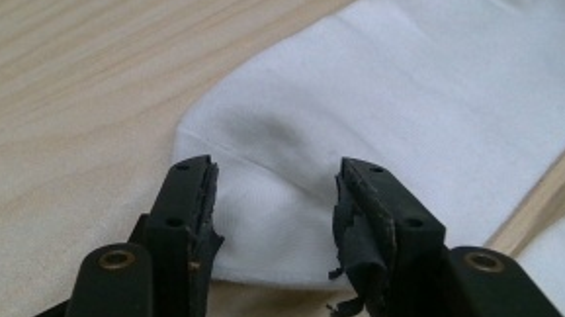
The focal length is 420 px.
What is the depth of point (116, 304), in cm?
5.8
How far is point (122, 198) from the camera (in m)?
0.114
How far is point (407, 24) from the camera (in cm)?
13.8
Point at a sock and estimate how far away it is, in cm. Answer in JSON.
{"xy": [446, 83], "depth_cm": 12.6}
